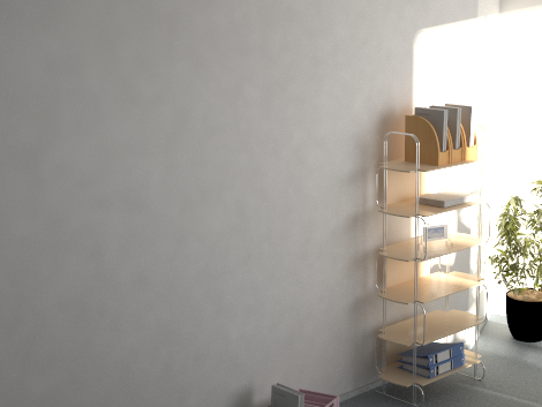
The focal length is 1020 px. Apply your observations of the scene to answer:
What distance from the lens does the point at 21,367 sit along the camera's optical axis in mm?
4507

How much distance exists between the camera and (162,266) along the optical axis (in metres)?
4.94

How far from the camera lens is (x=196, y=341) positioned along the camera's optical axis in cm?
515

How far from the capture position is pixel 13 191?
4379 mm

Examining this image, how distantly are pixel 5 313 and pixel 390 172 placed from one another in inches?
94.0

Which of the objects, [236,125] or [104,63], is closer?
[104,63]

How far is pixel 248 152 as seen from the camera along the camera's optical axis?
5204mm

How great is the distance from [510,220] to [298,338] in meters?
1.86

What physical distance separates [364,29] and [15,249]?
230 cm

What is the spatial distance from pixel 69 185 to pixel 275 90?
4.09 ft

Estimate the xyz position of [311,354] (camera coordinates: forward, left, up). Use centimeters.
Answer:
(572, -23, -85)

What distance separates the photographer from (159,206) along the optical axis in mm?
4886

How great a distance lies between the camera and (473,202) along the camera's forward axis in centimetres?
587

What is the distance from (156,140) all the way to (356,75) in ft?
4.45

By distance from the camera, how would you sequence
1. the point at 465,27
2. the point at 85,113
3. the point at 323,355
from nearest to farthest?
the point at 85,113 → the point at 323,355 → the point at 465,27

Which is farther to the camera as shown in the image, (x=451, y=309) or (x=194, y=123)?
(x=451, y=309)

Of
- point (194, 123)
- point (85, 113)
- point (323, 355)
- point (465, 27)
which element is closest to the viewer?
point (85, 113)

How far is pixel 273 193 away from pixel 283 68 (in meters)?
0.63

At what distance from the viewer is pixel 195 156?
4986mm

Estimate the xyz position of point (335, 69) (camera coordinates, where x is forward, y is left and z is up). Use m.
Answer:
(5.53, -0.34, 0.71)

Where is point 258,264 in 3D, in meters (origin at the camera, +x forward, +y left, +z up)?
(5.36, 0.06, -0.32)

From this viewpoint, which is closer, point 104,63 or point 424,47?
point 104,63

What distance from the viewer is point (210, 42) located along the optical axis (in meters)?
4.95
